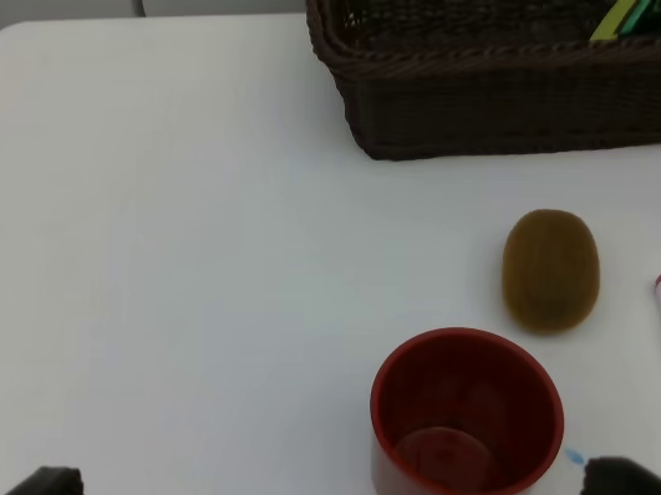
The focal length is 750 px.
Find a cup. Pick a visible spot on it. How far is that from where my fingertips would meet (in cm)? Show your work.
Where the fingertips would meet: at (331, 487), depth: about 12.4 cm
Cup: at (467, 434), depth: about 40.9 cm
Forward = object depth - fingertip depth = 40.9 - 12.4 = 28.5 cm
Right of the fingertips: about 8.1 cm
Down from the fingertips: about 4.1 cm
Straight-line distance = sqrt(forward^2 + right^2 + down^2) = sqrt(28.5^2 + 8.1^2 + 4.1^2) = 29.9 cm
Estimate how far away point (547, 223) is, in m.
0.458
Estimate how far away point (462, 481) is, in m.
0.396
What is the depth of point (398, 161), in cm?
54.7
